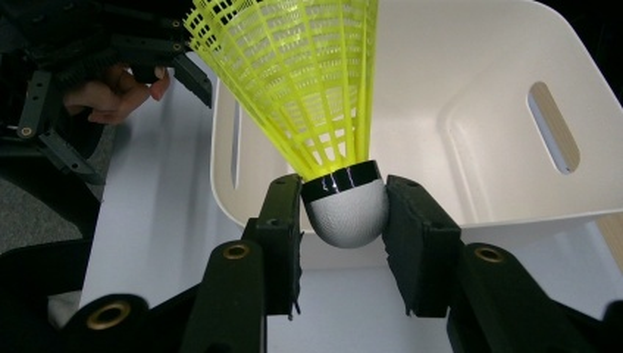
the shuttlecock at [334, 140] range from camera (mm): 93
the shuttlecock at [334, 140] to point [513, 166] straight line (mm): 273
Distance (point [119, 115], point [171, 193]) (mm): 89
point [288, 115] distance from point [149, 253] (mm): 273
point [125, 189] observed depth (mm): 331
nearer to lens (point [149, 253] / point [288, 115]): point [288, 115]
front-most of point [119, 115], point [171, 193]: point [119, 115]
lens-to-point [513, 166] distance (mm): 297
